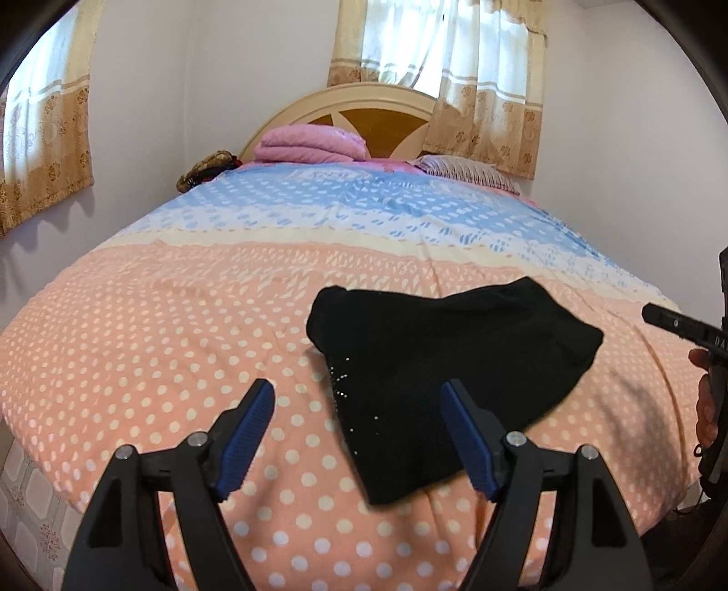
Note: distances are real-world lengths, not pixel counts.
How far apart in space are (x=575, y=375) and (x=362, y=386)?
0.195 meters

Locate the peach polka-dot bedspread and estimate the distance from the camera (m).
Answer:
(159, 345), 0.223 m

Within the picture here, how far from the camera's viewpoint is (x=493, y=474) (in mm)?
59

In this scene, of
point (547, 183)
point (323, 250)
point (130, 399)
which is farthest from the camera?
point (547, 183)

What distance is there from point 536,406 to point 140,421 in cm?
30.3

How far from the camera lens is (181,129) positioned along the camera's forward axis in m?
1.394

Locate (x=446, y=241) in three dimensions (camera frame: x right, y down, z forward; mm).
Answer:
(171, -133, 496)

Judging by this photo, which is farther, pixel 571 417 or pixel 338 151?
pixel 338 151

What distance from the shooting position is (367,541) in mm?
124

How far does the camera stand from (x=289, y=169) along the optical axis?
1050 mm

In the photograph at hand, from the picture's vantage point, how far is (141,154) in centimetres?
110.1

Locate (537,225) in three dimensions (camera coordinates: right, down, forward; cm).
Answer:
(61.9, -29.2, 76.9)

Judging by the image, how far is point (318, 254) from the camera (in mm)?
400

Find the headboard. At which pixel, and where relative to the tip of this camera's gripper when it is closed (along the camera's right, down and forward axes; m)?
[364, 110], offset (0.055, -1.297, 1.285)

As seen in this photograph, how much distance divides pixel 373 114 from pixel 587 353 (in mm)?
1778

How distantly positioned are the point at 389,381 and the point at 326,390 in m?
0.059

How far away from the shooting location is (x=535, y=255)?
51.1 cm

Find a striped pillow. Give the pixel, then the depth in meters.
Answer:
(464, 170), 1.354 meters

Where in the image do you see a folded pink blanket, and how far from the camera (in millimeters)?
[309, 143], 1217 millimeters

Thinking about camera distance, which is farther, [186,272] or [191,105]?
[191,105]

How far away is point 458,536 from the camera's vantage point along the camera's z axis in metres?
0.123
